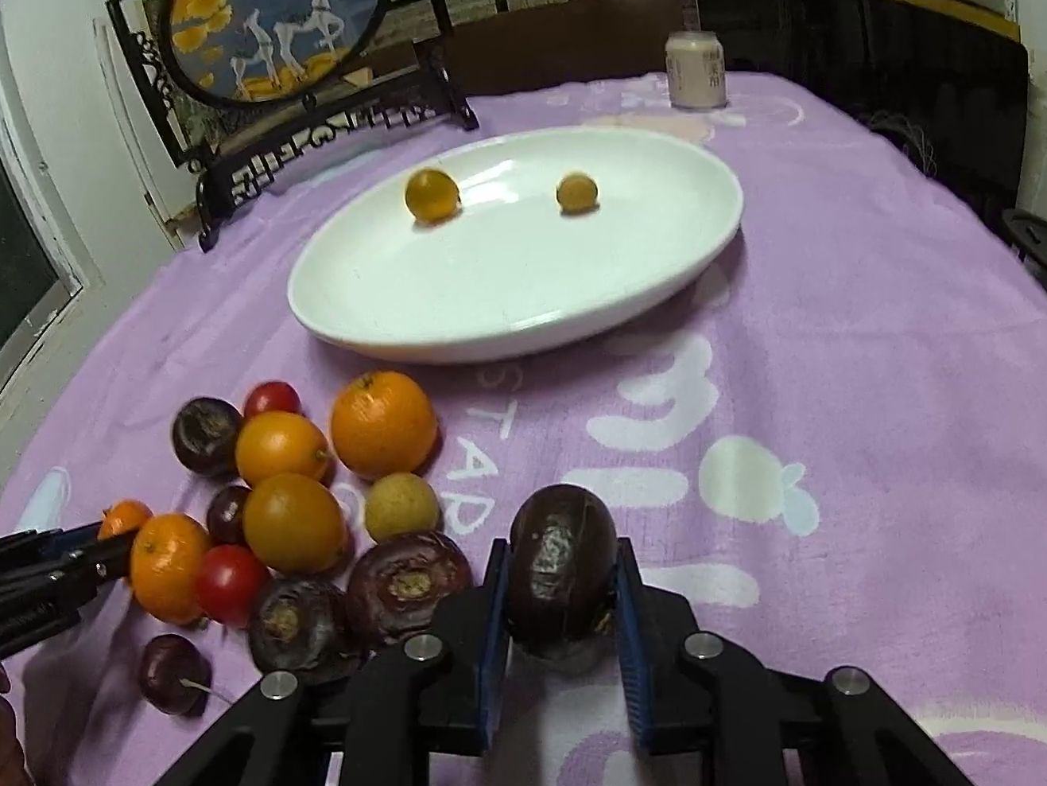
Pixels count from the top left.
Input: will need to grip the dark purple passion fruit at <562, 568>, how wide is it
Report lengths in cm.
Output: My estimate is 2.4 centimetres.
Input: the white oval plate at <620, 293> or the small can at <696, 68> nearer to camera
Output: The white oval plate is closest.
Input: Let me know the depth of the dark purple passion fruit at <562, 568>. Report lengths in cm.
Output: Estimated at 10.0 centimetres.
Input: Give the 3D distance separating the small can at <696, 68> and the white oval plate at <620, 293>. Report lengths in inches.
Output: Around 16.6 inches.
